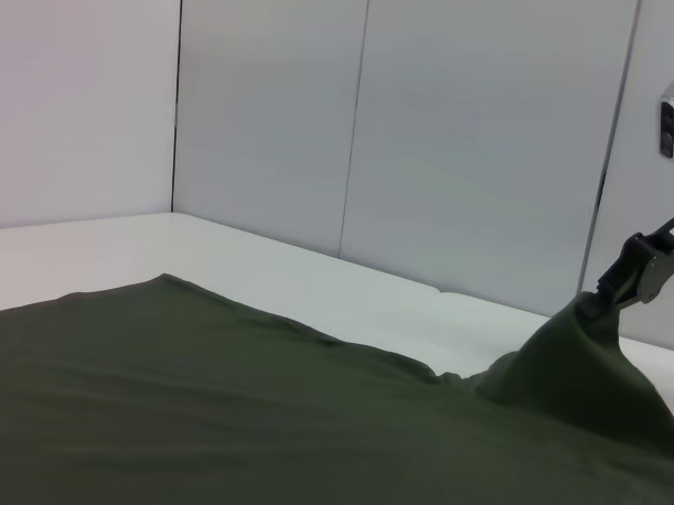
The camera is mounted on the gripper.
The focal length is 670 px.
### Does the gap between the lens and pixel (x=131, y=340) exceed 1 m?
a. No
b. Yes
a. No

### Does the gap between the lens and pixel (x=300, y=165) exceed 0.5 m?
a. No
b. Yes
b. Yes

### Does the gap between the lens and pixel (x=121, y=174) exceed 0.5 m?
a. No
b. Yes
b. Yes

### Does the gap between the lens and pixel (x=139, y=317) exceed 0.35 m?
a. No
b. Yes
b. Yes

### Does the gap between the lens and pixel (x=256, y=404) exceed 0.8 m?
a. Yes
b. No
b. No

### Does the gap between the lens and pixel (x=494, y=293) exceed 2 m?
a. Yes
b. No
b. No

